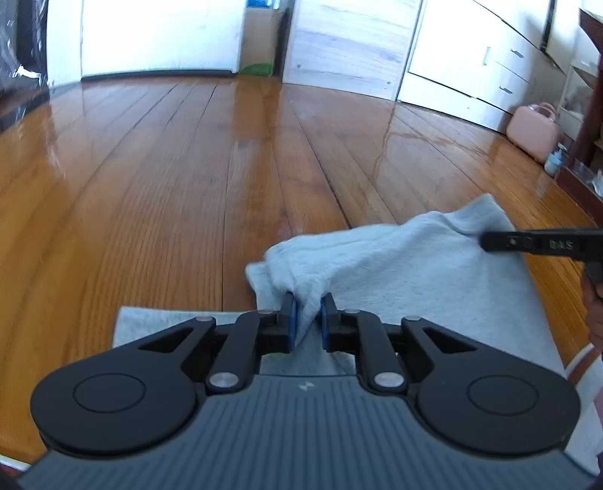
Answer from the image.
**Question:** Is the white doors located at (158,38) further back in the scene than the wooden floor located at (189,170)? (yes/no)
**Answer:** yes

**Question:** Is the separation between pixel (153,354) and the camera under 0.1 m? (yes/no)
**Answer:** yes

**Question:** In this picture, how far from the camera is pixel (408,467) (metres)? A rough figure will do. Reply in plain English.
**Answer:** 0.04 m, roughly.

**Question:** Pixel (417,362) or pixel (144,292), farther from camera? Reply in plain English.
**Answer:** Looks like pixel (144,292).

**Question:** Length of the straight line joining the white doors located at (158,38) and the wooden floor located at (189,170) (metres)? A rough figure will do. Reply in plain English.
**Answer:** They're about 0.80 m apart.

